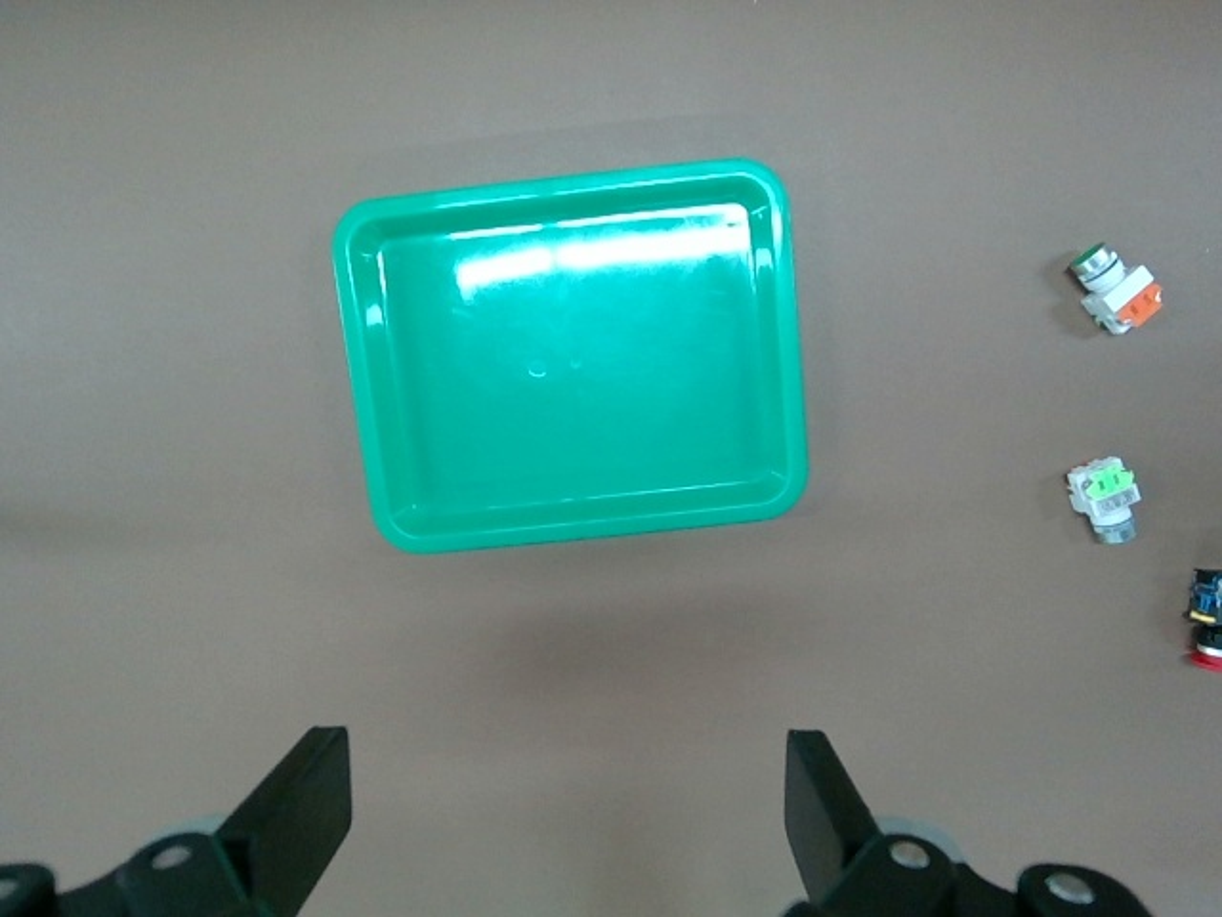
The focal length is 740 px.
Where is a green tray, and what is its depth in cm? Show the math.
Location: (575, 363)
Edge pixels: (352, 381), (796, 333)
Apparent size = √((796 - 352)² + (381 - 333)²) = 447 px
True size ≈ 32.9 cm
Distance = focal length · true size / apparent size = 740 · 32.9 / 447 = 54.5 cm
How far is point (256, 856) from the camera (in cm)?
11.4
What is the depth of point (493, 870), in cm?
63.4
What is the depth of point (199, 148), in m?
0.55
